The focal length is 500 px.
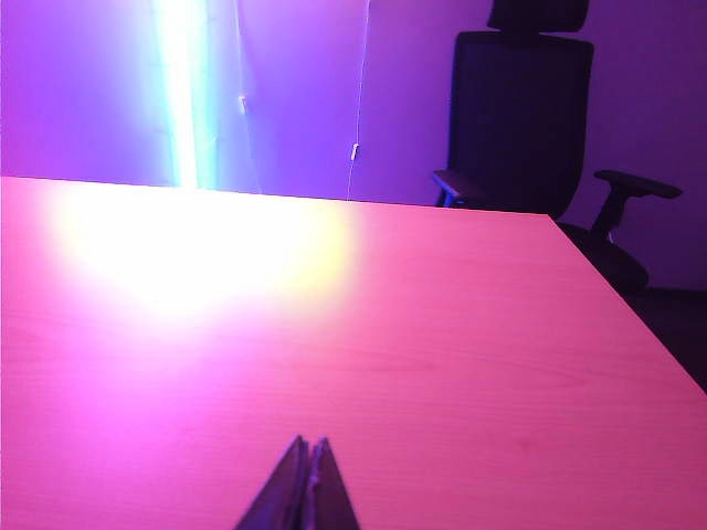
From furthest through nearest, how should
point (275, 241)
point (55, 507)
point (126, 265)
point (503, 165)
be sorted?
1. point (503, 165)
2. point (275, 241)
3. point (126, 265)
4. point (55, 507)

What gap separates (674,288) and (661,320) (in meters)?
0.159

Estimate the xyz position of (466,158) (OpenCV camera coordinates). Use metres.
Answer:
(0.312, -0.307, 1.470)

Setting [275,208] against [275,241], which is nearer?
[275,241]

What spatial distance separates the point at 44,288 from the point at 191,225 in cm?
18.7

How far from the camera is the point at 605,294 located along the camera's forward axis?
526mm

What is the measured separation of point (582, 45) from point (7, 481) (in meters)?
1.641

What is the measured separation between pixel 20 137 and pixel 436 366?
81.13 inches

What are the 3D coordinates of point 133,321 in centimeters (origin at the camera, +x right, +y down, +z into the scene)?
(-19.0, 4.9, 42.2)

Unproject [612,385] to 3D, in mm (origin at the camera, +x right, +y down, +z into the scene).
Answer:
(194, 94, 389)

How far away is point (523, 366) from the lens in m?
0.403

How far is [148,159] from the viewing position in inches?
74.75

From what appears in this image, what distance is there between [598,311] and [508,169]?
1.092 m

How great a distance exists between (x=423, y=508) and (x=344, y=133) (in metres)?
1.667

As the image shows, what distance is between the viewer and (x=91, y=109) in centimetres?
182.2

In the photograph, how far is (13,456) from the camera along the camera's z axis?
0.291 m

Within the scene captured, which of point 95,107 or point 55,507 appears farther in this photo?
point 95,107

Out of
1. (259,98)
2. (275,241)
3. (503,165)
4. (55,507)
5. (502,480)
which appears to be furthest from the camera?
(259,98)

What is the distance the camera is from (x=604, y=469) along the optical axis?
1.029 ft

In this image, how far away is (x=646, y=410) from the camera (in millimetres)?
366

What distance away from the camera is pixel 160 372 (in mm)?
367

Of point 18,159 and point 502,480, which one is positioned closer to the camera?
point 502,480

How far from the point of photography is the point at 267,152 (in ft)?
6.139
